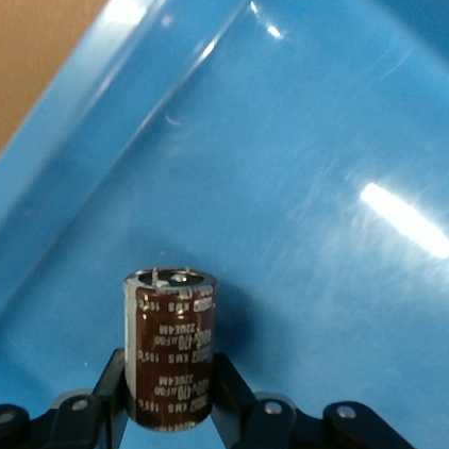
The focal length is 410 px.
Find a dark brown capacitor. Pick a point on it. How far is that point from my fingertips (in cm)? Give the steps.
Where the fingertips would meet: at (172, 387), depth: about 16.4 cm
Dark brown capacitor: at (169, 349), depth: about 12.3 cm
Forward = object depth - fingertip depth = 12.3 - 16.4 = -4.1 cm
Right of the fingertips: about 0.2 cm
Down from the fingertips: about -2.7 cm
Distance = sqrt(forward^2 + right^2 + down^2) = sqrt((-4.1)^2 + 0.2^2 + (-2.7)^2) = 4.9 cm
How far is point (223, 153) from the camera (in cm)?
14.8
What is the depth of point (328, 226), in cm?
14.7
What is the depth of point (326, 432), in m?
0.104
